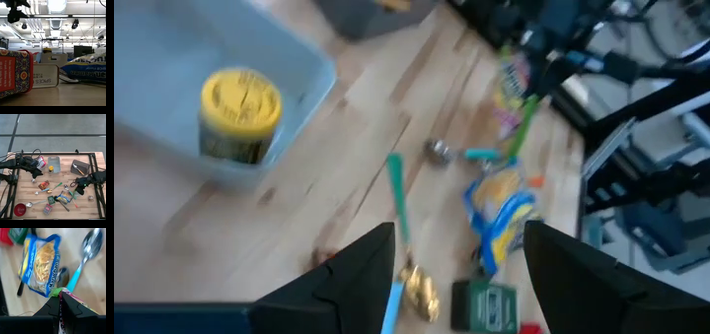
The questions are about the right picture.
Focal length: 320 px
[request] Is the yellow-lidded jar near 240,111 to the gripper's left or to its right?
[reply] From the hand's current position, the yellow-lidded jar near 240,111 is to the left.
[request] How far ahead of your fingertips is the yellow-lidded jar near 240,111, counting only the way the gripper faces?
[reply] In the pointing direction, the distance still to close between the jaws and the yellow-lidded jar near 240,111 is 0.117 meters.
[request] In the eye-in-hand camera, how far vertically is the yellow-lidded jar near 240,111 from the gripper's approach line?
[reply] Relative to where the jaws point in the wrist view, the yellow-lidded jar near 240,111 is 0.026 meters up.
